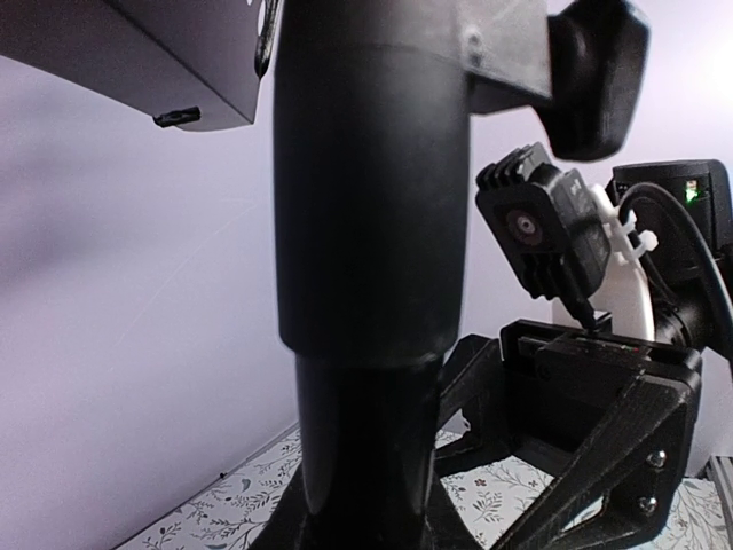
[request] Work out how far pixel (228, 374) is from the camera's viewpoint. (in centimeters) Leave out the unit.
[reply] 51.2
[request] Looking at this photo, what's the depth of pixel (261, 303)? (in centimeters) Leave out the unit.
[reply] 56.1
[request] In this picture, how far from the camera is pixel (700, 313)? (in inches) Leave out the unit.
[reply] 6.2
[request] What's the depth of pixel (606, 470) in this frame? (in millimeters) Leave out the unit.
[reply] 83
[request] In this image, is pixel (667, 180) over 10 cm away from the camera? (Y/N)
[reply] Y
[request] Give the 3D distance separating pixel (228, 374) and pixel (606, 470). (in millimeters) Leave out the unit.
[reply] 507
